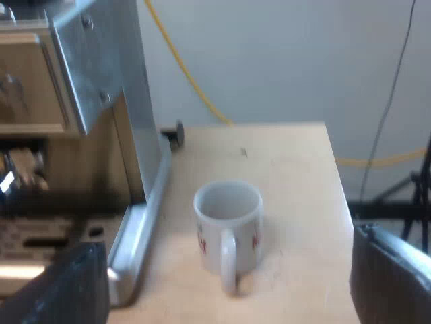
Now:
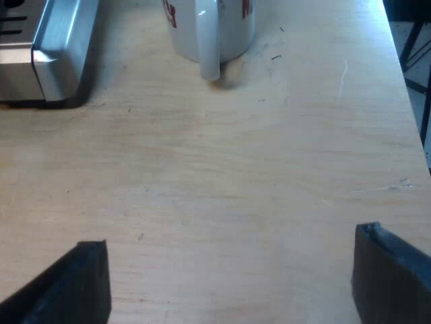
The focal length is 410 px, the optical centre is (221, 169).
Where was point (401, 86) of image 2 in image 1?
hidden
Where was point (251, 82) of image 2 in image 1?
[258, 293]
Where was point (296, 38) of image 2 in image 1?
[292, 260]
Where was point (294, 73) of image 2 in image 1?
[290, 288]
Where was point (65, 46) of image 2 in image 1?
[128, 266]
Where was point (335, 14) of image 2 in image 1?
[320, 243]
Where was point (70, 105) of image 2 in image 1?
[122, 307]
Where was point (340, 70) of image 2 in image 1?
[325, 288]
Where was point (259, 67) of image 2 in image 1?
[264, 282]
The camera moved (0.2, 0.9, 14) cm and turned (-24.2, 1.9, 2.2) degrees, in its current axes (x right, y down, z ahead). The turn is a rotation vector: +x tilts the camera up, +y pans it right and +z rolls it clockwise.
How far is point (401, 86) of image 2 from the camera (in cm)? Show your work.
Match in image 1: hidden, so can't triangulate
Depth by eye: about 34.8 cm
